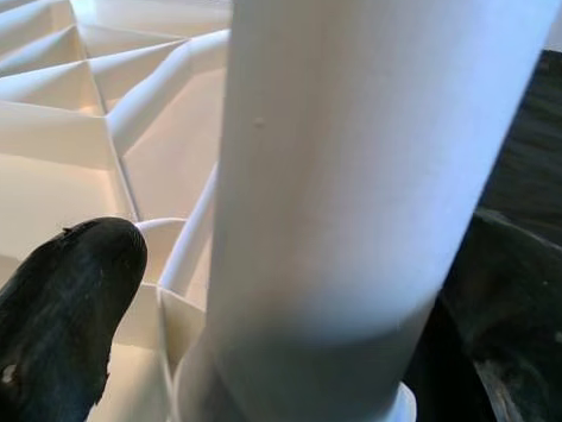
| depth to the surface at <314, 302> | 0.06 metres |
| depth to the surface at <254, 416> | 0.08 metres |
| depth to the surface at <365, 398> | 0.08 metres |
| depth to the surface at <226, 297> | 0.07 metres |
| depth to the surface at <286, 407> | 0.08 metres |
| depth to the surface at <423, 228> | 0.06 metres |
